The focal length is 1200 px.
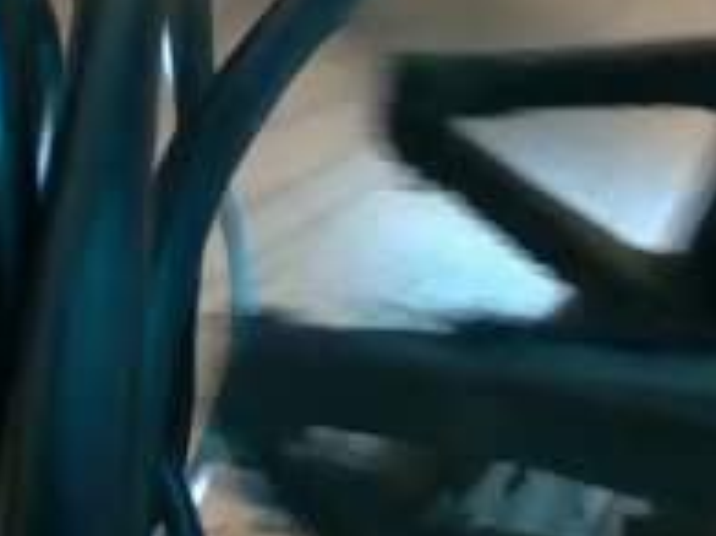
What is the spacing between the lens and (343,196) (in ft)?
1.499

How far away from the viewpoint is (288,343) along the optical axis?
13.1 centimetres

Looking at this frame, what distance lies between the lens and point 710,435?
11.8cm

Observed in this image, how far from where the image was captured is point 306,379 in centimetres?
13.0

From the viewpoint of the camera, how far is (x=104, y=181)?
74mm

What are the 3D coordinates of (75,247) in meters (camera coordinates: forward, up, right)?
(0.072, 0.001, -0.018)

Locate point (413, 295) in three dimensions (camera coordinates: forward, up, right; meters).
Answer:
(0.491, -0.011, 0.019)

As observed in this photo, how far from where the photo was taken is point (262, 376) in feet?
0.430

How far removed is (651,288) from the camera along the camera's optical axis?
0.697 feet

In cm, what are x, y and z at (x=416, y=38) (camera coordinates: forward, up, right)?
(49.3, 9.4, 2.2)

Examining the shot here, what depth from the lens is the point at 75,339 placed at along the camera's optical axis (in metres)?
0.070

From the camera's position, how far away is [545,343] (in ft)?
0.420
